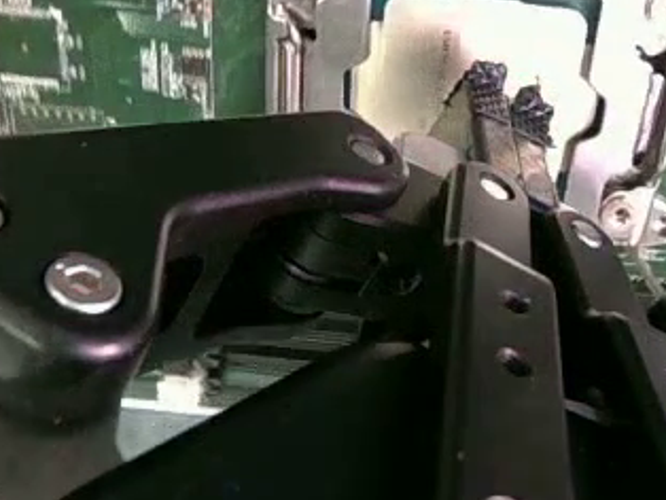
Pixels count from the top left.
Depth estimate for the spot at column 624, row 49, please. (Unit: centimetres) Use a full sentence. From the viewpoint of this photo, the spot at column 624, row 49 is 15.1 cm away.
Estimate depth: the spot at column 616, row 179. (Unit: centimetres) Use a full sentence. The distance between the camera and the spot at column 616, row 179 comes out to 17.4 cm.
Depth comparison between the spot at column 319, row 200 and the spot at column 223, row 39: which is farther? Use a full sentence. Looking at the spot at column 319, row 200 and the spot at column 223, row 39, the one further back is the spot at column 223, row 39.
